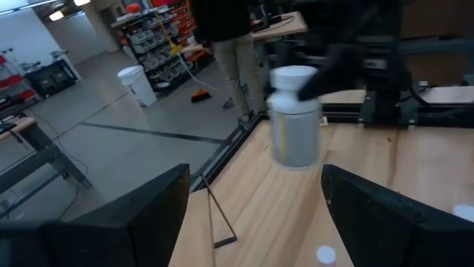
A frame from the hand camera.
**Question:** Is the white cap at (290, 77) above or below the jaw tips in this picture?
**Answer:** above

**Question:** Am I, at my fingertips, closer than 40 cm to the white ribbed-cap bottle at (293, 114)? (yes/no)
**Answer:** yes

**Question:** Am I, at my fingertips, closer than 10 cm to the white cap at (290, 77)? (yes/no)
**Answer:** no

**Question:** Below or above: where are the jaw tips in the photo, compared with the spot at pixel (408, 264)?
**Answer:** above

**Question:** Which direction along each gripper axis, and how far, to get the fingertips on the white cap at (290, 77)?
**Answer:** right 4.8 cm, up 2.5 cm and forward 18.1 cm

